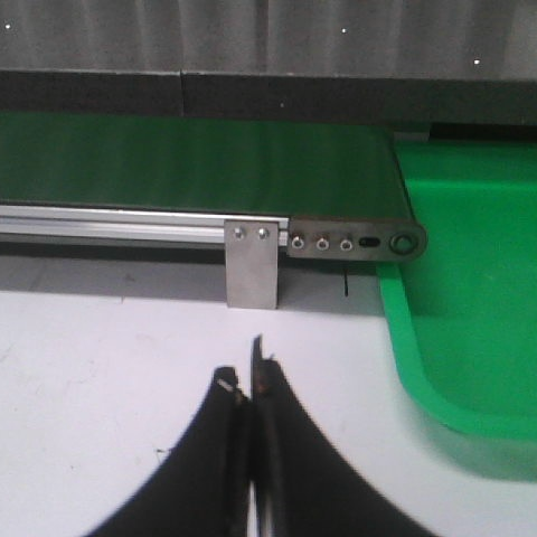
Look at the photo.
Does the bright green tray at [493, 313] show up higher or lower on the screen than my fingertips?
Higher

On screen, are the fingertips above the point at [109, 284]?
No

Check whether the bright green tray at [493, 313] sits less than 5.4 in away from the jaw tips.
No

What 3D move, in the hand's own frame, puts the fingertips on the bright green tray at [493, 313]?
Right: 6.3 in, down: 3.6 in and forward: 8.9 in

